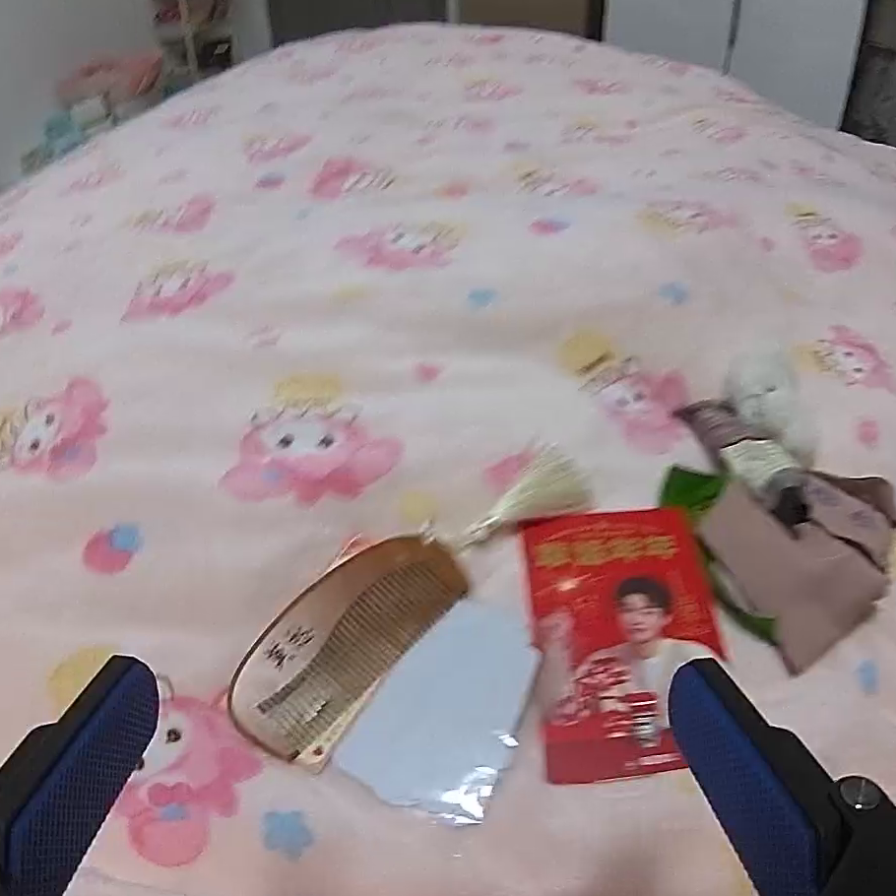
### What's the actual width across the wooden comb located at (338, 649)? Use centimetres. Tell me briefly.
Somewhere near 5.3 centimeters.

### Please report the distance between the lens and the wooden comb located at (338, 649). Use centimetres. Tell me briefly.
It's 25.1 centimeters away.

